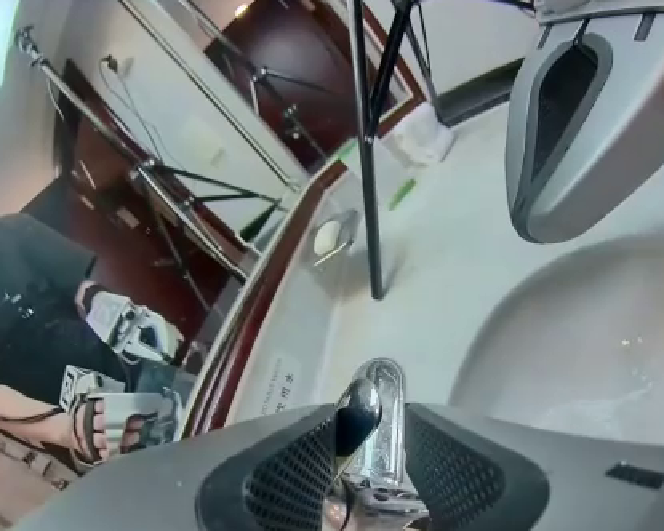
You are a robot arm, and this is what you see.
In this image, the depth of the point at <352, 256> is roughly 43.2cm.
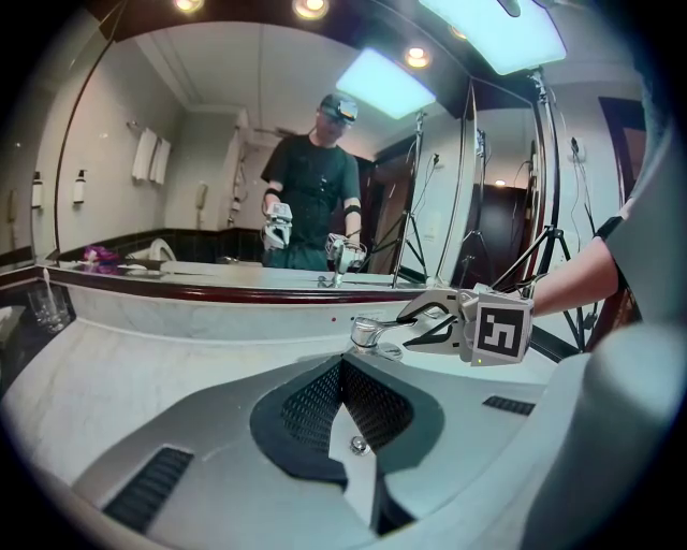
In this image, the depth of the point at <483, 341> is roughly 14.5cm.
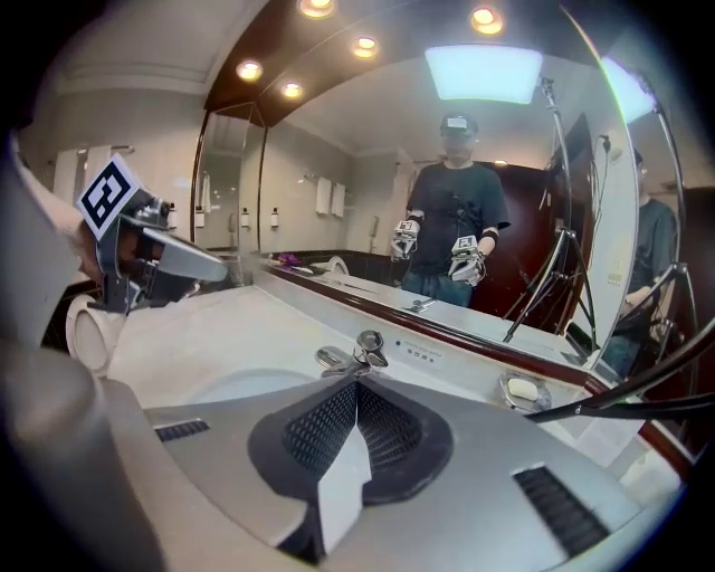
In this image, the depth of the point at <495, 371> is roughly 25.2cm.
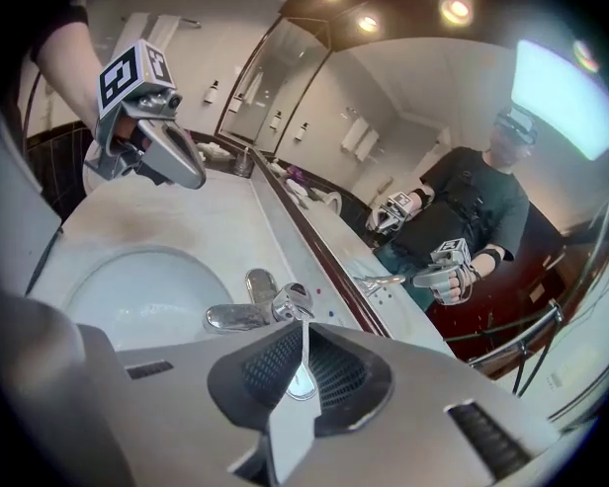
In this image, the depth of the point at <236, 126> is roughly 99.6cm.
